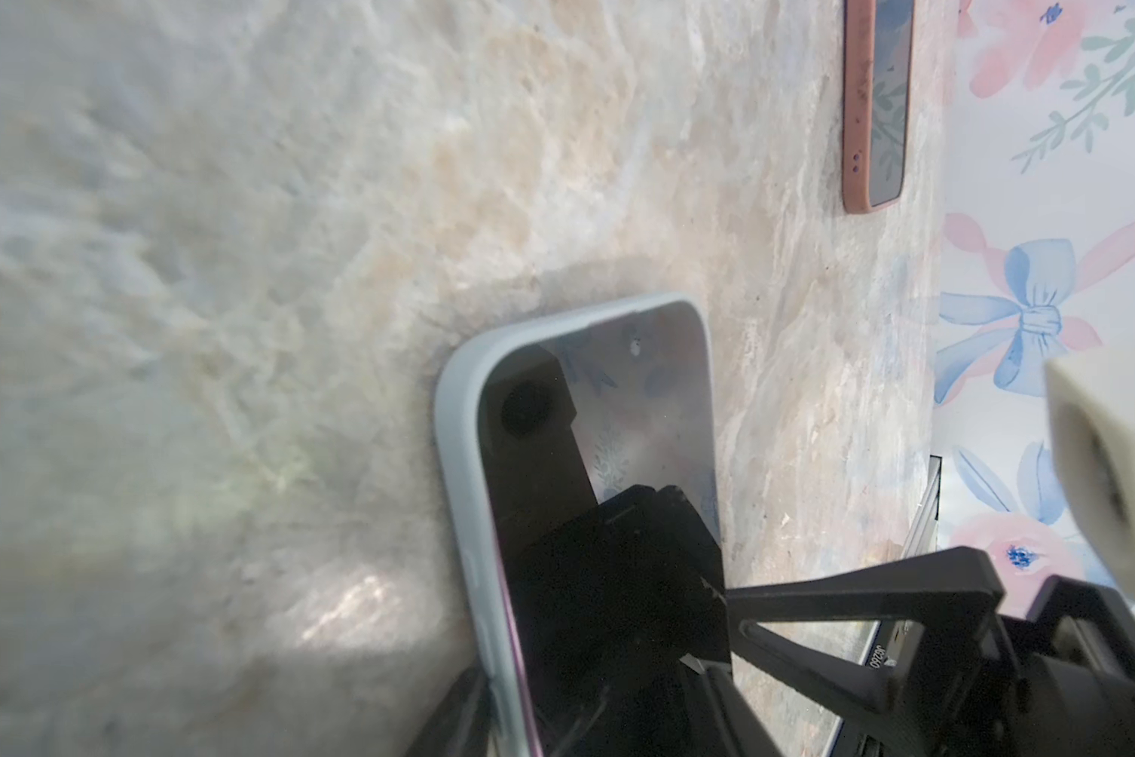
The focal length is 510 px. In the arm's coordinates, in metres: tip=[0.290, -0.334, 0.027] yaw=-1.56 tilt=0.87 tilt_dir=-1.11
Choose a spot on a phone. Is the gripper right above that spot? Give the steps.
Phone: at (570, 407)
Spot straight below the gripper: (565, 684)
Gap right in the picture ≈ 0.004 m
Gap up in the picture ≈ 0.050 m
Picture right, in the arm's axes = (cos(yaw), sin(yaw)) = (cos(-1.56), sin(-1.56)) = (0.011, -1.000)
Picture up, in the arm's axes = (-sin(yaw), cos(yaw)) = (1.000, 0.011)
Move = gap right * picture right + gap up * picture up = 0.004 * (0.011, -1.000) + 0.050 * (1.000, 0.011) = (0.050, -0.003) m
Goal = tip + move = (0.290, -0.334) + (0.050, -0.003) = (0.340, -0.337) m
Length of the move = sqrt(0.050^2 + (-0.003)^2) = 0.050 m
Lined up (within 0.02 m)? 0.050 >= 0.02, so no
